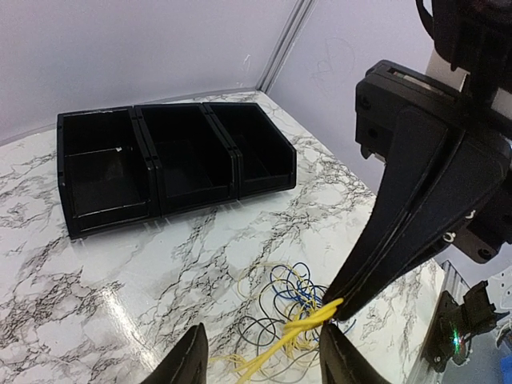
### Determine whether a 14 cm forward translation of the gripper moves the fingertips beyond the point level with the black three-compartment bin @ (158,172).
no

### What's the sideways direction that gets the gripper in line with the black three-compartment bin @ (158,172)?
left

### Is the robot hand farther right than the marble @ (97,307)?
yes

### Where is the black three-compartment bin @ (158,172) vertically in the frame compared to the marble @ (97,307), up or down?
up

